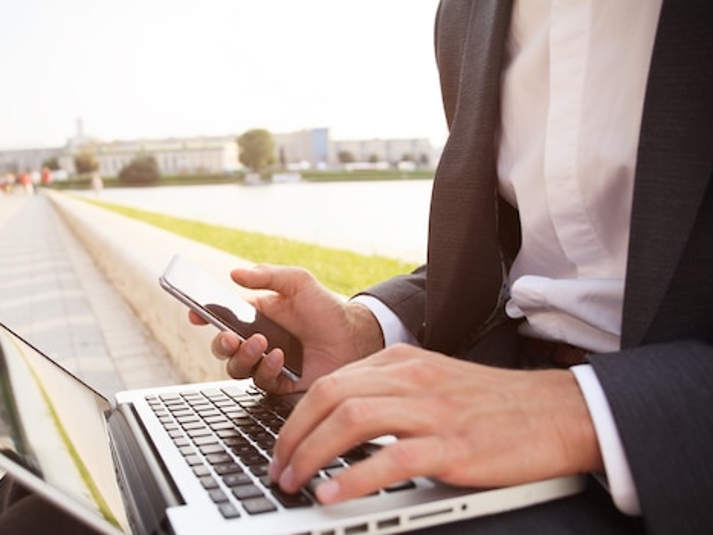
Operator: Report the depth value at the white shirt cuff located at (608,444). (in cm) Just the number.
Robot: 51
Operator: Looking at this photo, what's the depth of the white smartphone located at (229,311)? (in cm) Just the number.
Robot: 66
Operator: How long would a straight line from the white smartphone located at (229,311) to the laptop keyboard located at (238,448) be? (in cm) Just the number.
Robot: 13
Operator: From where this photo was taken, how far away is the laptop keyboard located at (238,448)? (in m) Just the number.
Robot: 0.56
